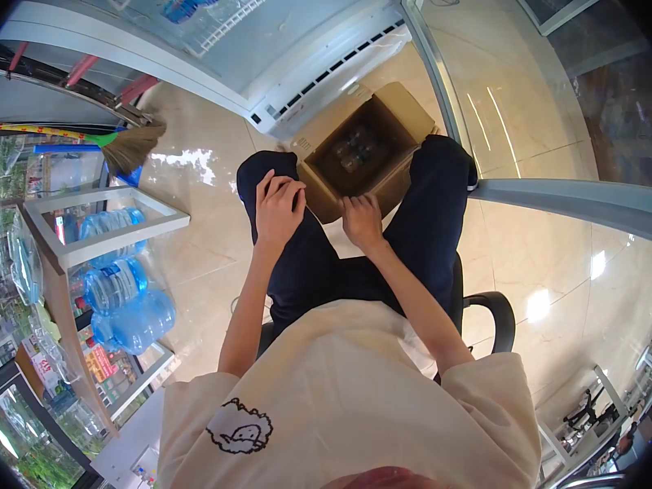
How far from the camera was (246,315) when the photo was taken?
40.7cm

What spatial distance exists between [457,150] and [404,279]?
0.275 metres

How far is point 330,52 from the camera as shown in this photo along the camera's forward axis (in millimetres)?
524

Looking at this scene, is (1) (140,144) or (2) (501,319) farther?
(1) (140,144)

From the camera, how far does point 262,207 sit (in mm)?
446

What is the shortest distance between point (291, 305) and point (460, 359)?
1.147 feet

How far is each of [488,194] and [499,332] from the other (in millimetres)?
289

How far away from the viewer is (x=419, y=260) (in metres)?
0.443

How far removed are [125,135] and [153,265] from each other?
72.2cm

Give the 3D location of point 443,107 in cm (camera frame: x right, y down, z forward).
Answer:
(29.6, -33.9, 50.4)

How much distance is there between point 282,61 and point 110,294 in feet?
3.992

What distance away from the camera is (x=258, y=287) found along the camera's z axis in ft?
1.416

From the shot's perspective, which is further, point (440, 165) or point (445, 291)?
point (445, 291)

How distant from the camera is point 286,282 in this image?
0.539m

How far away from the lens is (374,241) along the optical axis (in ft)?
1.681

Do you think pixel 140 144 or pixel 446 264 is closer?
pixel 446 264

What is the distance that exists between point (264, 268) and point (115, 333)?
1.039 metres

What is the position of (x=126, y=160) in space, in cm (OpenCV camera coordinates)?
(-105.2, -44.8, 95.5)

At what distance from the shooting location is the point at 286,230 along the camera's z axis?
0.453 metres

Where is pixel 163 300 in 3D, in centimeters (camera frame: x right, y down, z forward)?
(-87.7, 30.3, 112.6)

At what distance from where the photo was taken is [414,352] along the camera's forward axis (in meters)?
0.433
